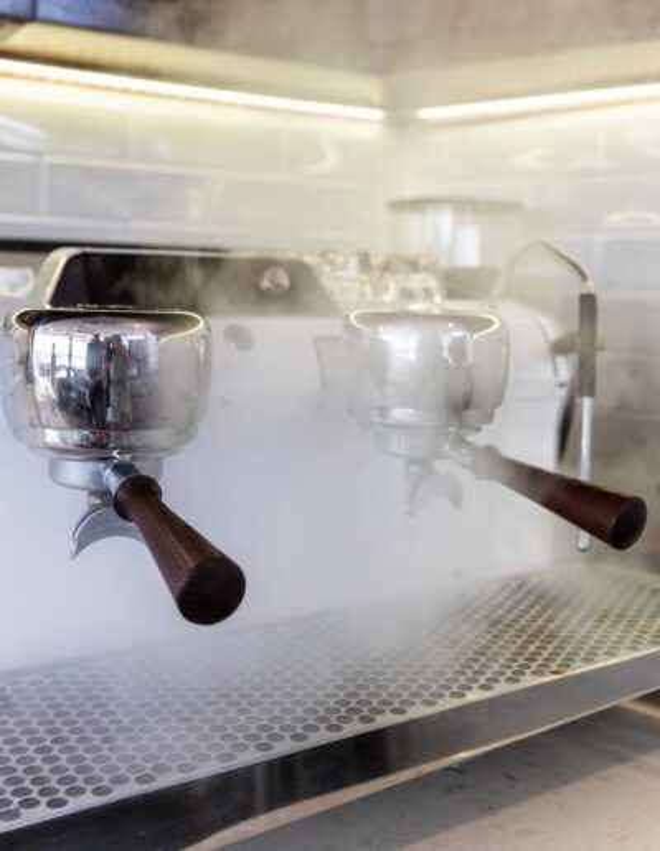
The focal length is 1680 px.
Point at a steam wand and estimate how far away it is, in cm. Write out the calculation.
Position in the image: (581, 348)
Edges: (548, 243), (588, 546)
Size in pixels = sqrt((588 - 548)^2 + (546 - 243)^2) = 306 px
Actual size ≈ 22.2 cm
Distance = focal length * actual size / size in pixels = 1680 * 22.2 / 306 = 121.9 cm
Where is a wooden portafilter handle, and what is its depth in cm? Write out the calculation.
Position in the image: (566, 497)
Edges: (467, 454), (642, 530)
Size in pixels = sqrt((642 - 467)^2 + (530 - 454)^2) = 191 px
Actual size ≈ 11.2 cm
Distance = focal length * actual size / size in pixels = 1680 * 11.2 / 191 = 98.5 cm
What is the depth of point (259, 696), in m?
1.05
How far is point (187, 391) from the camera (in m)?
0.96
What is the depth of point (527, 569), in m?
1.31
